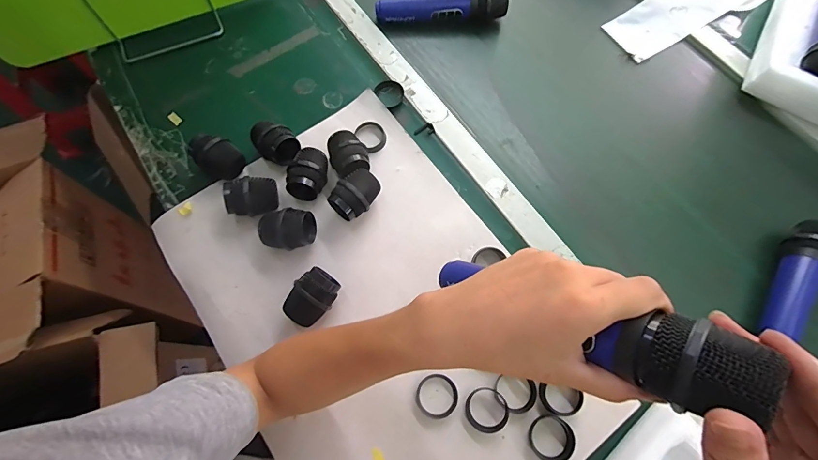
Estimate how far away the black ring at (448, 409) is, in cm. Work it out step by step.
Edge pixels: (436, 373), (436, 419)
True size: about 4.9 cm
Apparent size = 419 - 373 = 46 px
Focal length: about 380 px
Depth = focal length * true size / apparent size = 380 * 4.9 / 46 = 40.5 cm
